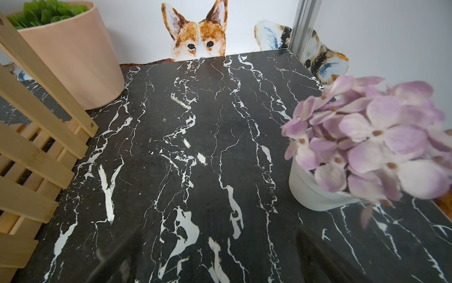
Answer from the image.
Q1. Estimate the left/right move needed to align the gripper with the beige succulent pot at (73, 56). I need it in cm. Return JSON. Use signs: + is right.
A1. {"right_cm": -21}

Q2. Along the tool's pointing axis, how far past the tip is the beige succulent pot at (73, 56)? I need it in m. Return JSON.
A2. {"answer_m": 0.18}

